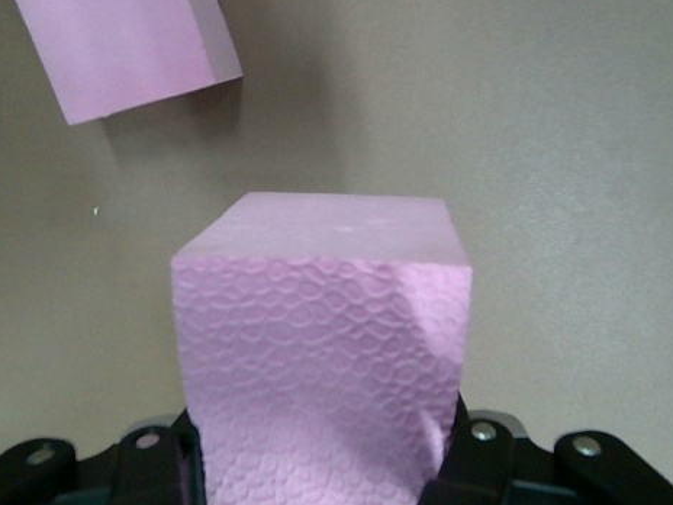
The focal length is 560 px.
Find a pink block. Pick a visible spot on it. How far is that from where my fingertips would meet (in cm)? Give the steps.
Where the fingertips would meet: at (334, 378), depth ≈ 16.4 cm
Pink block: at (321, 305), depth ≈ 11.1 cm
Ahead = object depth - fingertip depth = 11.1 - 16.4 = -5.3 cm
Right of the fingertips ≈ 0.1 cm
Down from the fingertips ≈ -3.4 cm
Straight-line distance = √(ahead² + right² + down²) = √((-5.3)² + 0.1² + (-3.4)²) = 6.3 cm
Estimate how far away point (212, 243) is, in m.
0.119
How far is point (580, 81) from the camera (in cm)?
25.7
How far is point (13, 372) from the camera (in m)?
0.304
